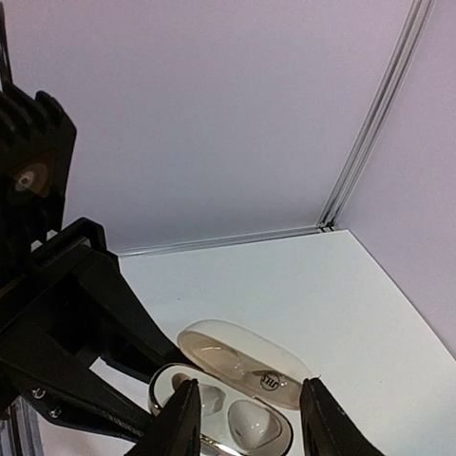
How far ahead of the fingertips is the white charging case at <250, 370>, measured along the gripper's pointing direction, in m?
0.011 m
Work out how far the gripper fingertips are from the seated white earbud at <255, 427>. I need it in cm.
1.3 cm
